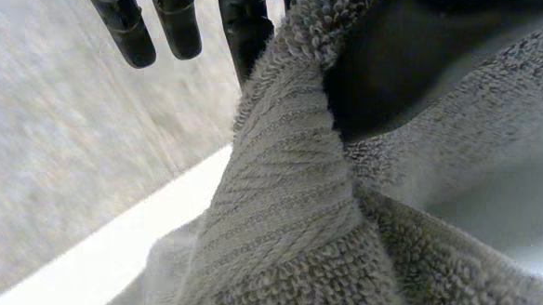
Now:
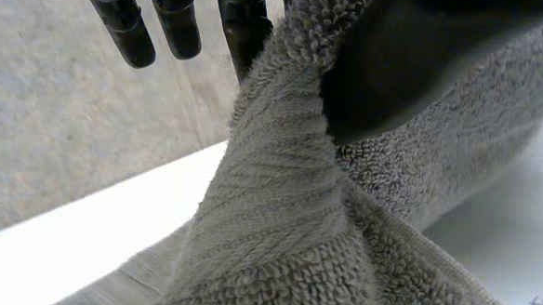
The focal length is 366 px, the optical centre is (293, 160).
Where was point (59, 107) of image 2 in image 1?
[15, 168]
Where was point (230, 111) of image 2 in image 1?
[196, 134]
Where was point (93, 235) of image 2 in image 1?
[73, 293]
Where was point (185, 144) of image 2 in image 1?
[157, 178]
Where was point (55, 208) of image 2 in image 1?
[33, 274]
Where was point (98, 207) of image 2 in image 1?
[76, 263]
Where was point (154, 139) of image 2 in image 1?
[124, 179]
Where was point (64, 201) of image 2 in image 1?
[41, 264]
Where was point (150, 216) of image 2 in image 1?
[129, 258]
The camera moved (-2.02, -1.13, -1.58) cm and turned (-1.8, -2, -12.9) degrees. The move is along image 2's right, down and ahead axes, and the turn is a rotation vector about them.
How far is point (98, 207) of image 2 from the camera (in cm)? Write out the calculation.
In image 1: (76, 263)
Lens distortion: small
Corrected for the turn = (76, 263) rotated by (1.8, 2, 12.9) degrees = (78, 201)
Shift in x = 78 − 98 = -20 px
Pixels from centre = 78 − 293 = -215 px
Depth = (focal length × move right − pixels from centre × move ahead) ÷ shift = (366 × (-2.02) − (-215) × (-1.58)) ÷ (-20) = (-739.32 − 339.7) ÷ (-20) = -1079.02 ÷ (-20) = 54.0 cm
